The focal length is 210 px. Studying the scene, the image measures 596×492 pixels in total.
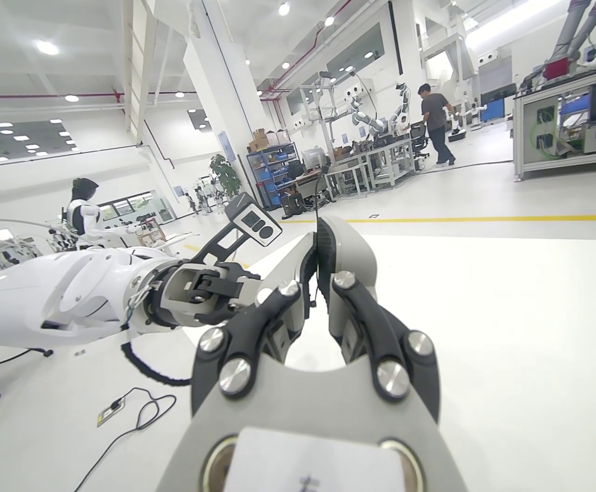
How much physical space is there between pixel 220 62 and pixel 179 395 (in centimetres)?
539.4

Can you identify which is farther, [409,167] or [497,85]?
[497,85]

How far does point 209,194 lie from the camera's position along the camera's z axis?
619.7 centimetres

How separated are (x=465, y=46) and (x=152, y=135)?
8.453 metres

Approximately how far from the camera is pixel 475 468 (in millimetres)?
192

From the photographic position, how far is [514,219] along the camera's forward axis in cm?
179.6

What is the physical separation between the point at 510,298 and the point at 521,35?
678.3cm

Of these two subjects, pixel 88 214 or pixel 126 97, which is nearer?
pixel 88 214

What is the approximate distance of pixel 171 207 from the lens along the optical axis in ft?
20.615

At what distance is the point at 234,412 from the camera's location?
2.11 inches

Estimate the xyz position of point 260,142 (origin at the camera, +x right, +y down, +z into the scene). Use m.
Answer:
(-1.234, -1.950, 4.609)

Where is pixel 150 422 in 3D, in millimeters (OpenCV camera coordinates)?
(-848, 984, 1063)

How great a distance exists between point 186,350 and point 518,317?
6.215 ft

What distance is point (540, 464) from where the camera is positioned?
18.1 cm

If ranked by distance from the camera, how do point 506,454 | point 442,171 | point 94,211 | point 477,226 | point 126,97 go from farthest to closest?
1. point 126,97
2. point 442,171
3. point 94,211
4. point 477,226
5. point 506,454

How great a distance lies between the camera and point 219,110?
4.228m

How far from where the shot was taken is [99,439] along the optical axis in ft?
3.502
